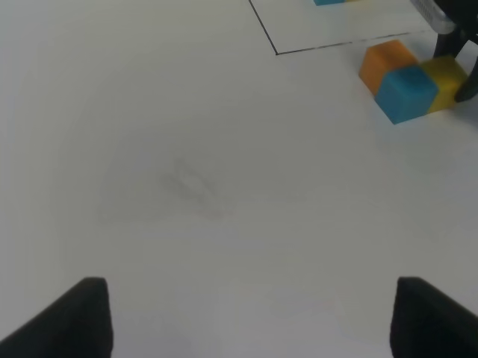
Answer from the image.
To face the orange cube near (389, 56) head-on, the hand should translate 15.2 centimeters right and 0.9 centimeters up.
Relative to the gripper, the yellow cube near (447, 74) is on the right.
Looking through the camera, the yellow cube near (447, 74) is about 45.9 centimeters away.
Ignoring sideways offset, the sky blue cube near (407, 93) is ahead of the fingertips along the approach axis by 34.3 centimeters.
The left/right displacement of the sky blue cube near (407, 93) relative to the tool tip is 16.0 centimeters right.
